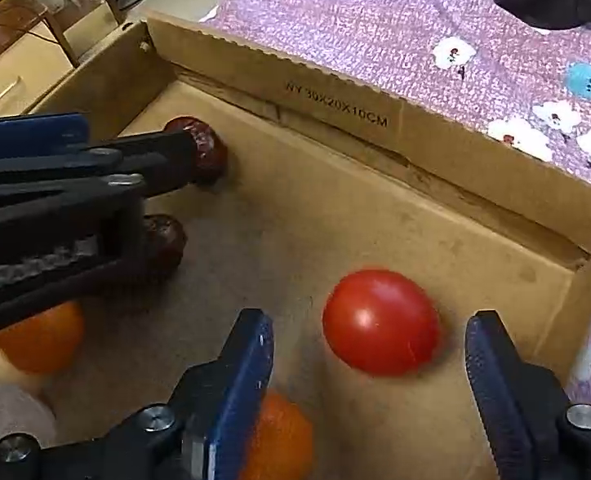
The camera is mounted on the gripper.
**Give me the direct distance from the spot at (115, 101) to the spot at (558, 56). Measure in centimetres.**
19.4 cm.

**How far off is the spot at (456, 126) from whoever took this picture? Measure in centimetres.**
13.6 cm.

**Depth estimate for the spot at (329, 132), please. Measure in centimetres.**
18.1 cm.

**checking depth order, the spot at (344, 162) or the spot at (435, 350) nearer the camera?**
The spot at (435, 350).

**Estimate depth: the spot at (473, 13). Measure in centimetres.**
21.5 cm.

